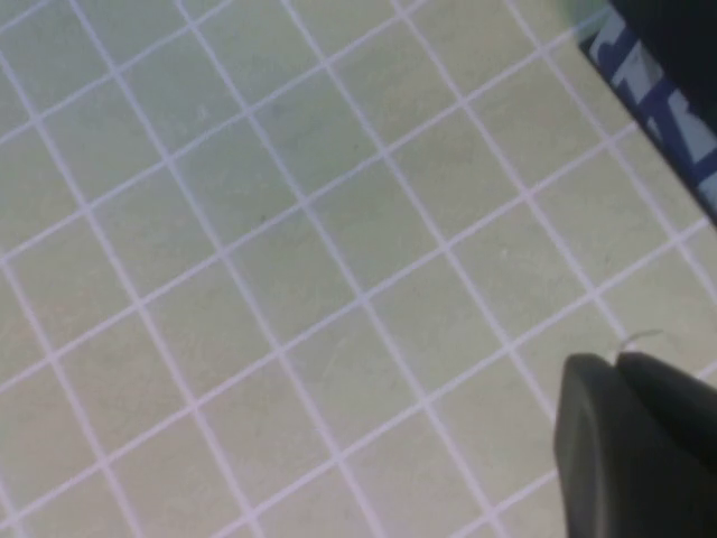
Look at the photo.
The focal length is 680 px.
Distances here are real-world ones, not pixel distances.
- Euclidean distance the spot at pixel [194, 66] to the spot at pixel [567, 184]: 17.4 centimeters.
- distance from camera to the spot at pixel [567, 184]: 28.9 centimeters.
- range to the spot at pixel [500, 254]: 28.7 centimeters.
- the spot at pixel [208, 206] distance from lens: 29.9 centimeters.
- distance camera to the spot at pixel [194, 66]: 31.2 centimeters.
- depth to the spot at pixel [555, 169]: 29.1 centimeters.
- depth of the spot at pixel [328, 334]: 28.4 centimeters.
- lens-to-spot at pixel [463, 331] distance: 28.2 centimeters.
